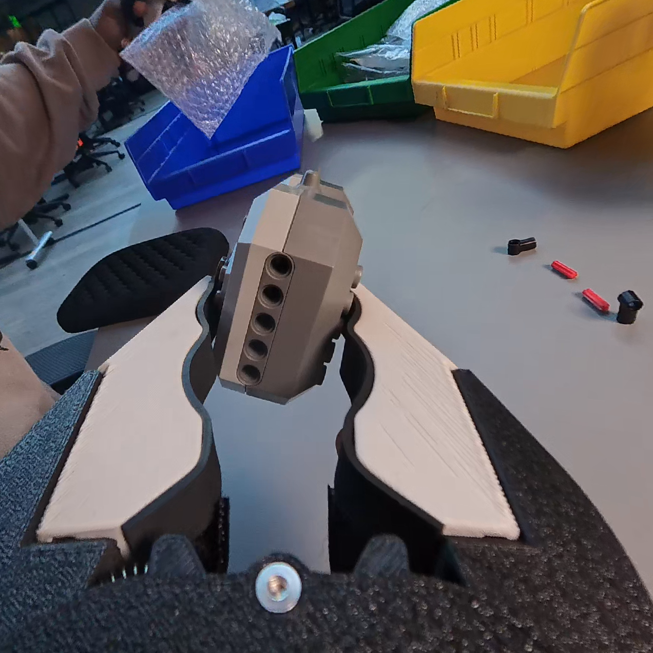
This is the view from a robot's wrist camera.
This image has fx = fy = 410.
(1) What's farther from the viewpoint: the counter near 538,388 or the surface at 97,507?
a. the surface at 97,507
b. the counter near 538,388
Solution: b
(2) Which one is less deep in the scene, the surface at 245,591 or the surface at 534,136?
a. the surface at 534,136
b. the surface at 245,591
Solution: b
(3) What's the depth of the surface at 405,49 in this frame?
a. 563 millimeters
b. 341 millimeters
Solution: a
(4) For this image, determine the depth of the surface at 640,267.
a. 137 millimeters
b. 248 millimeters
c. 76 millimeters
d. 449 millimeters
Solution: b
(5) Distance between the surface at 97,507 and the surface at 220,411 please
a. 95 millimeters
b. 196 millimeters
Solution: b
(6) what is distance of the surface at 220,411 to the camera
a. 253 millimeters
b. 119 millimeters
Solution: a
(7) Report the point-to-point distance between the counter near 538,388 and the surface at 640,267.
a. 103 millimeters
b. 211 millimeters
Solution: a
(8) Find the distance between the surface at 53,207 and the camera.
a. 3535 millimeters
b. 2381 millimeters
c. 1603 millimeters
Solution: a
